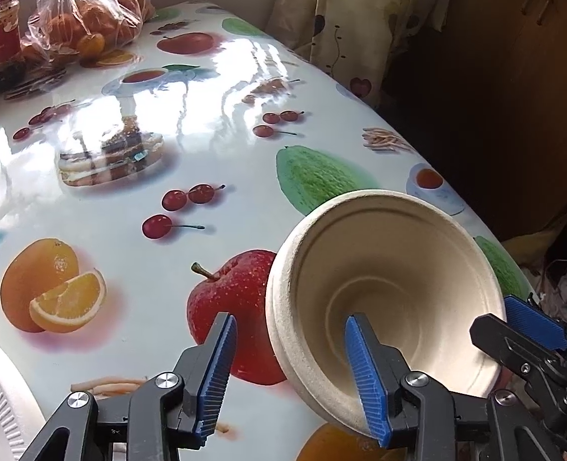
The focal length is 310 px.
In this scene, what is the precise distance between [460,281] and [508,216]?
842 millimetres

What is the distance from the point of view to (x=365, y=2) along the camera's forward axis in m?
0.432

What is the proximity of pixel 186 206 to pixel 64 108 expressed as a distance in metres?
0.196

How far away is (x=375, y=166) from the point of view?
0.283 m

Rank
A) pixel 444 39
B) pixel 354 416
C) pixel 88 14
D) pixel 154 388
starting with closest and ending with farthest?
1. pixel 154 388
2. pixel 354 416
3. pixel 88 14
4. pixel 444 39

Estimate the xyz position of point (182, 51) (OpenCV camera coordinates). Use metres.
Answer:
(-0.139, -0.247, 0.356)

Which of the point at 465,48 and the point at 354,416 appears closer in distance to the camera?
the point at 354,416

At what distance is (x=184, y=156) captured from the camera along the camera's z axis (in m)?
0.238

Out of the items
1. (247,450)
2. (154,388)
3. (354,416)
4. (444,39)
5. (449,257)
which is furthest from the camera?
(444,39)

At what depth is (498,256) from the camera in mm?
260

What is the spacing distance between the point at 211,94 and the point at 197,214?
6.43 inches

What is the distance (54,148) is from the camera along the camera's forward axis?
21.0 centimetres

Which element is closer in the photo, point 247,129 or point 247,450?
point 247,450

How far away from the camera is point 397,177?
0.283 meters

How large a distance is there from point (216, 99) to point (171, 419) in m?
0.299

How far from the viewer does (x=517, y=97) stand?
2.026ft

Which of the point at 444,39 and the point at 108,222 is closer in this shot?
the point at 108,222

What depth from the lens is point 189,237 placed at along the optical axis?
19.6cm

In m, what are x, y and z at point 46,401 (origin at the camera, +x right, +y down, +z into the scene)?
(-0.131, 0.091, 0.111)

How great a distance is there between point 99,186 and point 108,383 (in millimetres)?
141

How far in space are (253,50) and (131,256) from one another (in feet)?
1.113

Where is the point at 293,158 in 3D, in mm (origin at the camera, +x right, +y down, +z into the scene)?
(9, -64, 266)

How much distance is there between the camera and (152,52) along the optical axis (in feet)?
1.121
